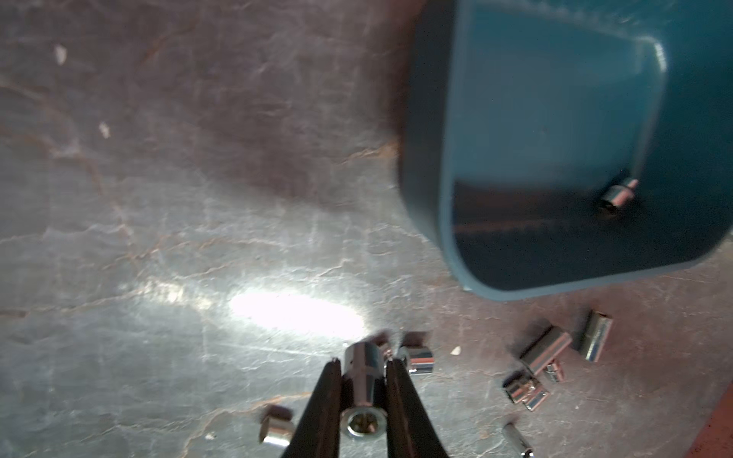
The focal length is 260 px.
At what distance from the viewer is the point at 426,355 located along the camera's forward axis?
0.194m

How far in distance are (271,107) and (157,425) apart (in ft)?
0.639

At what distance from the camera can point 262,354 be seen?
17.0 centimetres

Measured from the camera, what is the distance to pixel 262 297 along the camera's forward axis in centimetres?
16.0

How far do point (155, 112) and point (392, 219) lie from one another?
13.7cm

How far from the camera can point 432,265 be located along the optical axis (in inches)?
7.57

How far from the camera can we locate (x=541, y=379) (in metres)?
0.273

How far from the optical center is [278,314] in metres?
0.167

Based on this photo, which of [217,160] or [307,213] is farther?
[307,213]

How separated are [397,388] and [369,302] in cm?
11.2

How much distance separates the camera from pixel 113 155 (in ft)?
0.401

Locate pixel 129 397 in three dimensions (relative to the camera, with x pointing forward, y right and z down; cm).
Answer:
(15.2, -13.8, 9.4)

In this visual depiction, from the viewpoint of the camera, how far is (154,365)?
5.97 inches

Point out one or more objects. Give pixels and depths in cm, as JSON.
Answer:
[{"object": "socket", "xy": [364, 390], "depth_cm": 7.7}, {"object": "storage box", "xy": [535, 118], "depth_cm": 18.2}, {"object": "desktop", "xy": [178, 199], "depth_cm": 13.4}]

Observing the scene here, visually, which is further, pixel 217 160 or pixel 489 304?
pixel 489 304

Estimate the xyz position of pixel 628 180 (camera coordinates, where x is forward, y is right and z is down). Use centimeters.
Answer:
(21.4, 22.1, -3.7)

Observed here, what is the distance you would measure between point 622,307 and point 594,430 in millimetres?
176

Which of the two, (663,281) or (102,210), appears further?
(663,281)
